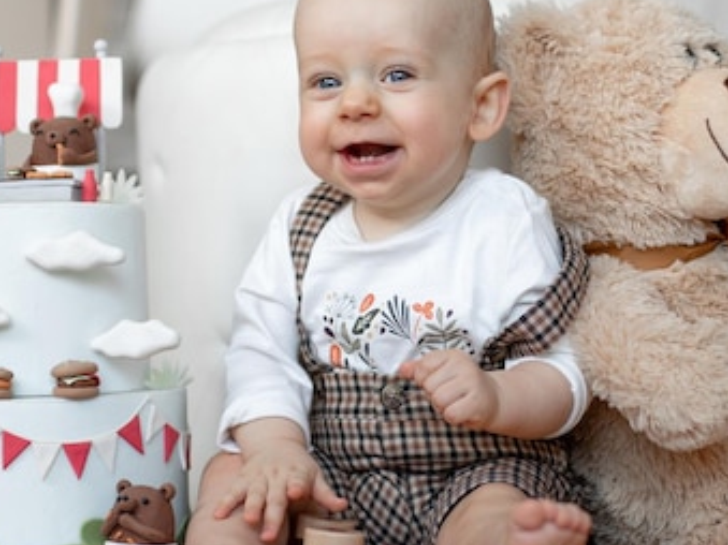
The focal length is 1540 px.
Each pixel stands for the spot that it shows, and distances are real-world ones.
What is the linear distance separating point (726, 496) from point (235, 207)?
0.53 m

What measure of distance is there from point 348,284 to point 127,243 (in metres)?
0.17

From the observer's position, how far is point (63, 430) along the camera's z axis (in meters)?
1.12

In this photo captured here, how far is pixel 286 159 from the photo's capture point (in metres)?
1.41

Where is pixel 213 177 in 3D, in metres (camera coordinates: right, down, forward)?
(-0.14, -0.09, 1.46)

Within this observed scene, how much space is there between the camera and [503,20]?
4.22 ft

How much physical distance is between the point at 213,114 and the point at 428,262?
37cm

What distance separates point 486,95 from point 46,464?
435 millimetres

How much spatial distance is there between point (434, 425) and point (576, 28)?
35cm

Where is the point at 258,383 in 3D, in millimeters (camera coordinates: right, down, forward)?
(-81, 86, 1199)

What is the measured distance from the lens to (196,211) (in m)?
1.48

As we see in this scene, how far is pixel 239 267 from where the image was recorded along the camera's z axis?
1.45 meters

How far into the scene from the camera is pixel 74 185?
1173mm

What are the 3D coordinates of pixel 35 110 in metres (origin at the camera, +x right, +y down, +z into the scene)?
(-0.26, -0.13, 1.23)

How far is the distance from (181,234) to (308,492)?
1.50 ft

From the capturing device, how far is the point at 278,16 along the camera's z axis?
152 cm

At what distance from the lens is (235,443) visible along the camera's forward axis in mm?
1212

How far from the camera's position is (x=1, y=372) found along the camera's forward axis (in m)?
1.12
